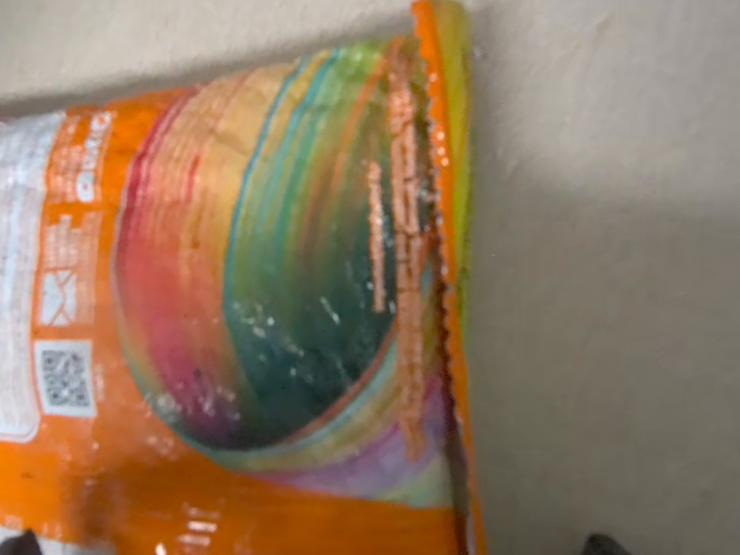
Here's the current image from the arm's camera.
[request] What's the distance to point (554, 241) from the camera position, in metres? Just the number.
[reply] 0.10
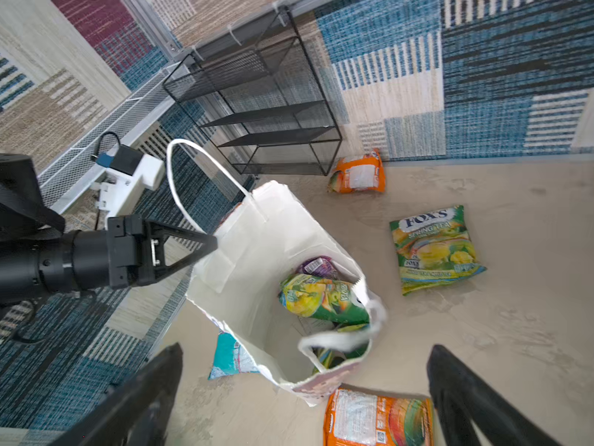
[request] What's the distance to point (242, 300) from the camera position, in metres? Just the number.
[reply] 0.38
